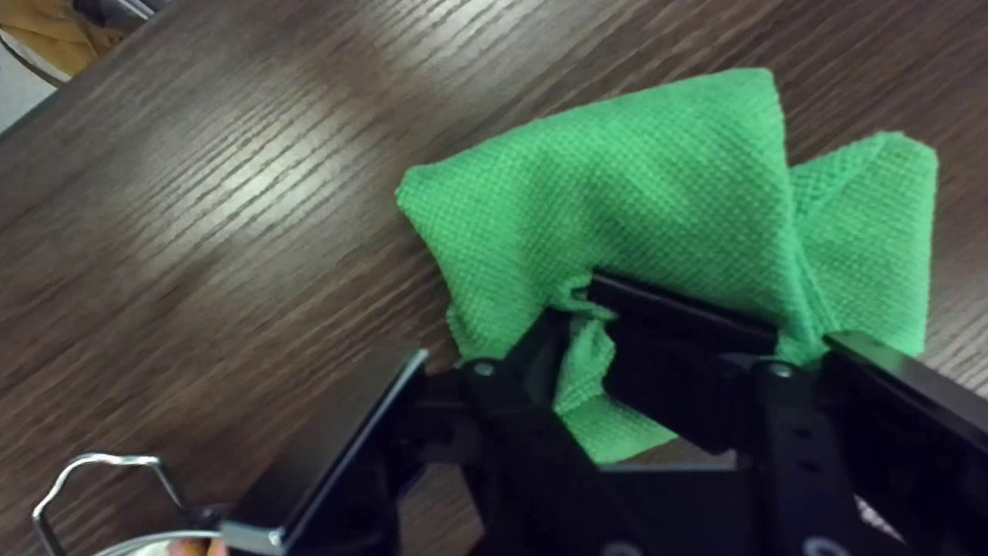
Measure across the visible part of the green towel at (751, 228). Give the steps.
Actual span: about 12.0 cm
Endpoints: (452, 335), (938, 162)
Apparent span = sqrt((938 - 452)^2 + (335 - 162)^2) = 516 px
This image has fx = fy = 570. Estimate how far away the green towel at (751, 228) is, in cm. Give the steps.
Depth = focal length * actual span / apparent span = 570 * 12.0 / 516 = 13.3 cm
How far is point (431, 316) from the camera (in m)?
0.172
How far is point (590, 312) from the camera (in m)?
0.149
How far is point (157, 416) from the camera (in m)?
0.171
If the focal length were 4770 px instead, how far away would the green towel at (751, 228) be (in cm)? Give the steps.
Depth = focal length * actual span / apparent span = 4770 * 12.0 / 516 = 110.9 cm
